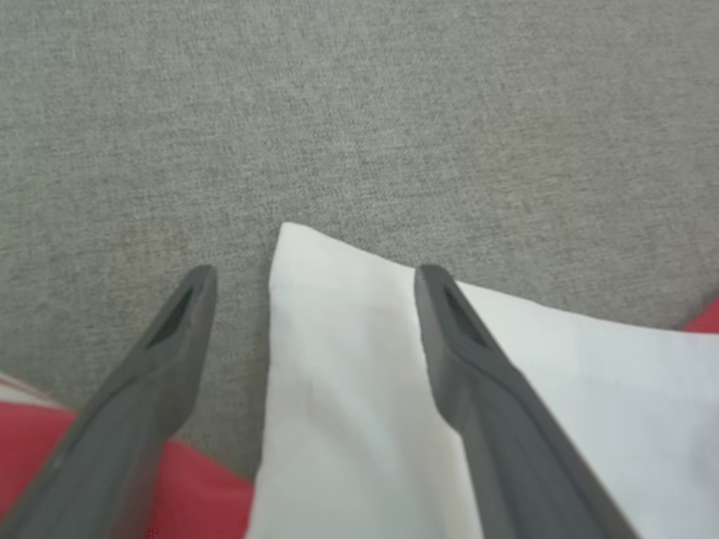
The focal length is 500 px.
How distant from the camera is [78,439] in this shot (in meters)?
0.064

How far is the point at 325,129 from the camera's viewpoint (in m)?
0.129

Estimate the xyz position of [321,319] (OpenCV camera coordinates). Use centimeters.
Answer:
(-0.9, 1.1, 11.5)

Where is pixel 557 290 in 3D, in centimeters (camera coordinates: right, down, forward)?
(5.0, 0.5, 13.5)

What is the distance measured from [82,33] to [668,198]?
170 millimetres

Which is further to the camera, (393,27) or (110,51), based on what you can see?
(393,27)

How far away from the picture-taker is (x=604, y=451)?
11.5 cm

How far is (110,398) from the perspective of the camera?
0.230 ft

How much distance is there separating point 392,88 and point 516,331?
7.2cm

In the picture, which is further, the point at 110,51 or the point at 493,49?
the point at 493,49

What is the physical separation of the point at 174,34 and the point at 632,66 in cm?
14.2

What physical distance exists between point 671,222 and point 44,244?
16.6 cm

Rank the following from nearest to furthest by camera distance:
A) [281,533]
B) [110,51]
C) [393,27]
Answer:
1. [281,533]
2. [110,51]
3. [393,27]

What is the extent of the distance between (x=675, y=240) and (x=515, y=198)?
0.050m

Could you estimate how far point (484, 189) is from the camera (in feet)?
0.446

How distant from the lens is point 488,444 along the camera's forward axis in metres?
0.070

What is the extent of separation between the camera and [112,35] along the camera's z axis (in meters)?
0.121

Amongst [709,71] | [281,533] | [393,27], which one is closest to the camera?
[281,533]

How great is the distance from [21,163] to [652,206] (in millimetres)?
168

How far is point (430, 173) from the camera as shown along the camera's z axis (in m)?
0.133

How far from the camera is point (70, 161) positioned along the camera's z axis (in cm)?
11.1

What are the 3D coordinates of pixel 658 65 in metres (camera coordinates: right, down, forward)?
(0.097, -0.066, 0.165)

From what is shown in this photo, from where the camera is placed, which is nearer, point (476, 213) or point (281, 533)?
point (281, 533)
